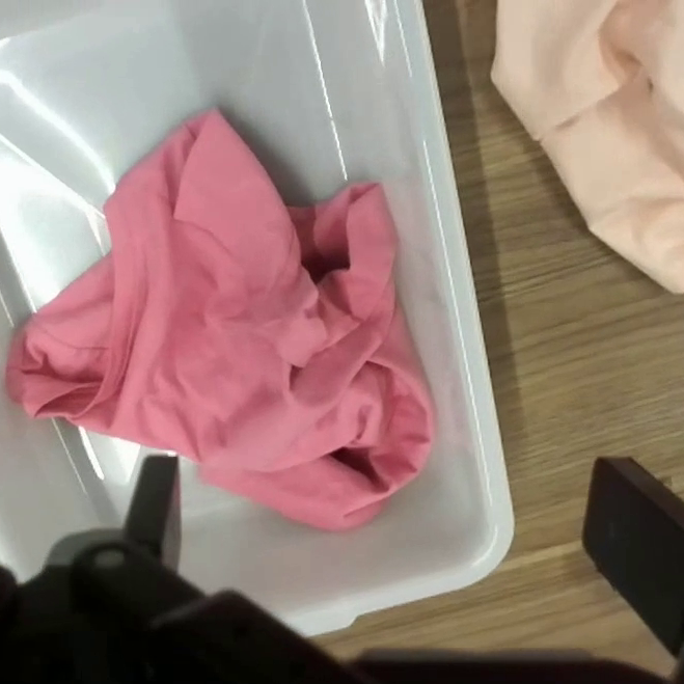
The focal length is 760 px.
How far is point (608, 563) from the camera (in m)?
0.152
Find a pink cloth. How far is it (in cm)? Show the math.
Position in the image: (219, 349)
Edge pixels: (107, 257), (424, 383)
Span in pixels = √((424 − 107)² + (383 − 257)²) = 341 px
Actual span ≈ 18.9 cm
Depth = focal length × actual span / span in pixels = 760 × 18.9 / 341 = 42.1 cm
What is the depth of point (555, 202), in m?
0.436
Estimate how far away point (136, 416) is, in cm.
44.2
